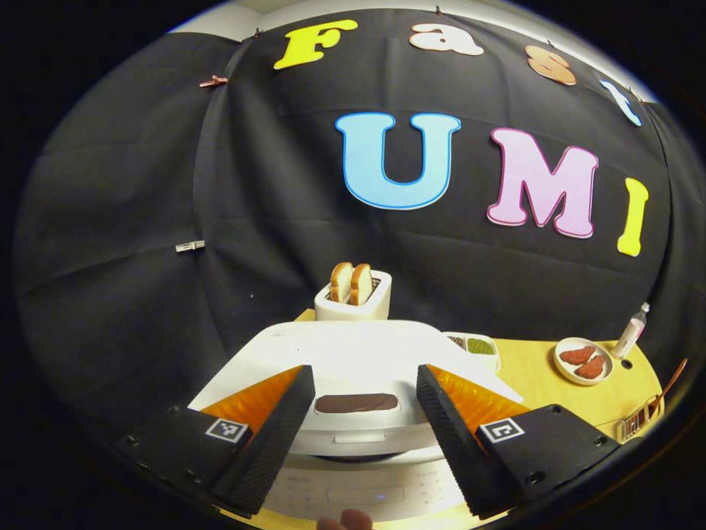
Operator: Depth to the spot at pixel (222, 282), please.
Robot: 81.3 cm
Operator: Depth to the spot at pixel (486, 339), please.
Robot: 51.7 cm
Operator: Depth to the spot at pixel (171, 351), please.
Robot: 62.8 cm
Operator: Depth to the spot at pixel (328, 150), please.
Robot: 60.5 cm
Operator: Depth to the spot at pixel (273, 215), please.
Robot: 70.6 cm
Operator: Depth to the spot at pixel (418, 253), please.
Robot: 63.2 cm
